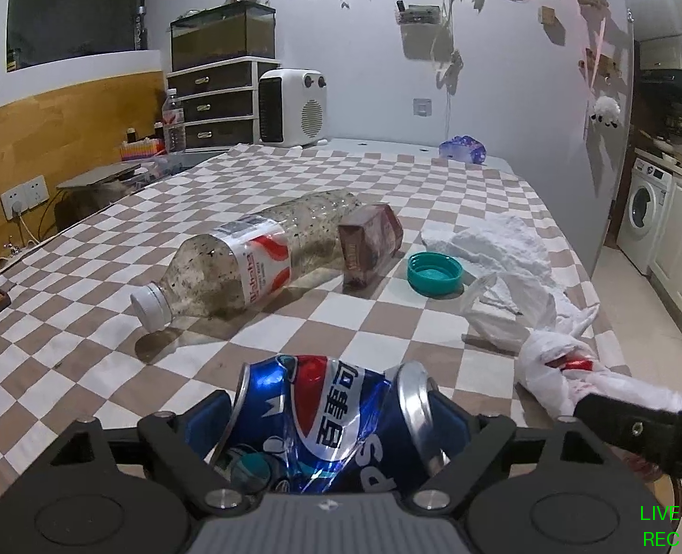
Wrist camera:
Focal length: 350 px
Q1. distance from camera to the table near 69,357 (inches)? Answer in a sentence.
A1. I'd estimate 8.3 inches.

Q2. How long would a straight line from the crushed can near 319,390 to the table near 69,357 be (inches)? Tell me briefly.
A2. Somewhere around 8.8 inches.

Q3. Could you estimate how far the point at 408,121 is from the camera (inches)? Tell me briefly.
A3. Around 40.6 inches.

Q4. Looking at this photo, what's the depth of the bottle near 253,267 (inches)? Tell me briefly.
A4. Around 10.0 inches.

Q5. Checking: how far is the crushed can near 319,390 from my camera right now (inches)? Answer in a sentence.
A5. I'd say 5.0 inches.

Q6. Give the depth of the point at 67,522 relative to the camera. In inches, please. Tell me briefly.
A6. Around 1.5 inches.

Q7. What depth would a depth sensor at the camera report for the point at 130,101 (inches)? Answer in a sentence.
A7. The point at 130,101 sits about 41.0 inches away.

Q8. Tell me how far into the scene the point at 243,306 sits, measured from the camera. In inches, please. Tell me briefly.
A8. Somewhere near 10.3 inches.

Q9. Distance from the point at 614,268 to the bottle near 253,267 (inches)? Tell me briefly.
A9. About 106.7 inches, straight-line.

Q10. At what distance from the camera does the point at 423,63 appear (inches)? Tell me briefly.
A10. About 36.2 inches from the camera.

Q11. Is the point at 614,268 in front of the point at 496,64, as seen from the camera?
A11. no

